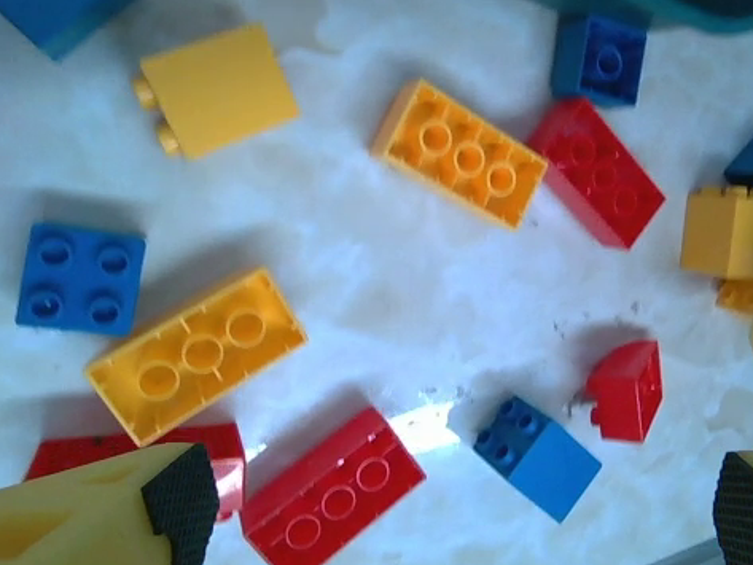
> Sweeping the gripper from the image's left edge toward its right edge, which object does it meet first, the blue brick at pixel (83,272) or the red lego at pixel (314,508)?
the blue brick
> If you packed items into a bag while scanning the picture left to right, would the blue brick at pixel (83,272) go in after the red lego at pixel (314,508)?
no
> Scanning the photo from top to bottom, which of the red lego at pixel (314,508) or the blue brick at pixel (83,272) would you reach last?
the red lego
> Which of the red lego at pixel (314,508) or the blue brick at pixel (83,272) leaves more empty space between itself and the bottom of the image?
the blue brick
